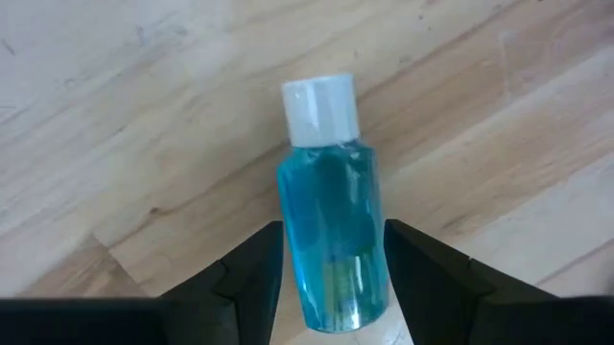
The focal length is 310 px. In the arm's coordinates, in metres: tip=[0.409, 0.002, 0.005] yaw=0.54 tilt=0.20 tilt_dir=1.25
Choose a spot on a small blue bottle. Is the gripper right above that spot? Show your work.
Small blue bottle: at (331, 220)
Going straight down, the gripper lands at: (337, 229)
Gap right in the picture: about -0.004 m
Gap up in the picture: about 0.007 m
Picture right, in the arm's axes = (cos(yaw), sin(yaw)) = (cos(0.54), sin(0.54)) = (0.858, 0.514)
Picture up, in the arm's axes = (-sin(yaw), cos(yaw)) = (-0.514, 0.858)
Move = gap right * picture right + gap up * picture up = -0.004 * (0.858, 0.514) + 0.007 * (-0.514, 0.858) = (-0.007, 0.004) m
Goal = tip + move = (0.409, 0.002) + (-0.007, 0.004) = (0.402, 0.006) m
Distance to move = sqrt((-0.007)^2 + 0.004^2) = 0.008 m
Lined up (within 0.02 m)? 0.008 < 0.02, so yes
